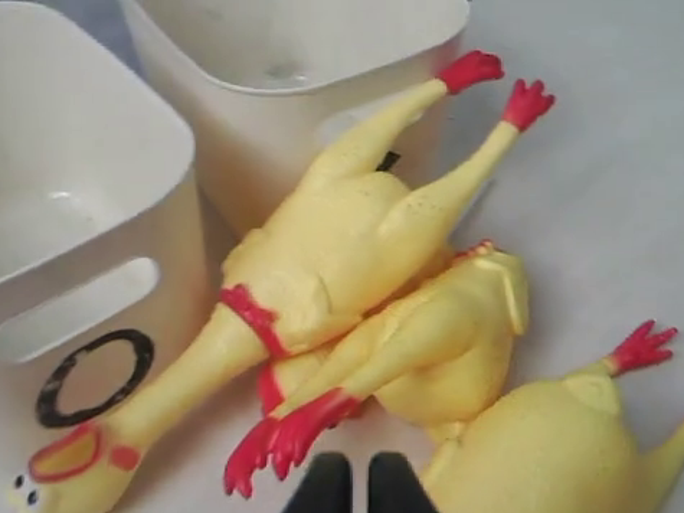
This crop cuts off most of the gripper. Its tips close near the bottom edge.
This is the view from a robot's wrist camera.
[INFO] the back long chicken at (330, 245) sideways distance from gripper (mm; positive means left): 15
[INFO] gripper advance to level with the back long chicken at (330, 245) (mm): 266
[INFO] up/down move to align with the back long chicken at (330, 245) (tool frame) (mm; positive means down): 27
